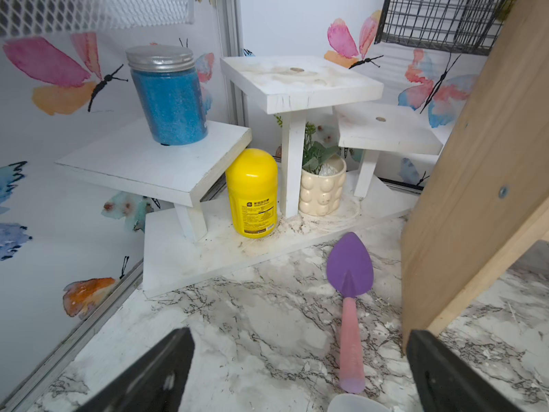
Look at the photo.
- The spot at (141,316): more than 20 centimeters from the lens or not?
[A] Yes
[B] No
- A
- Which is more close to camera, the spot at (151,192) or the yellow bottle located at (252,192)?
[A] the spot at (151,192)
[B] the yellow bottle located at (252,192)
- A
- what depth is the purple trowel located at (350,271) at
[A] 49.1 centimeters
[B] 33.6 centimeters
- B
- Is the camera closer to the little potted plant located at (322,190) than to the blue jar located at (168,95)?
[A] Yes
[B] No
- B
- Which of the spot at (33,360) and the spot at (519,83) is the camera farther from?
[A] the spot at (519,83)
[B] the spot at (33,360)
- B
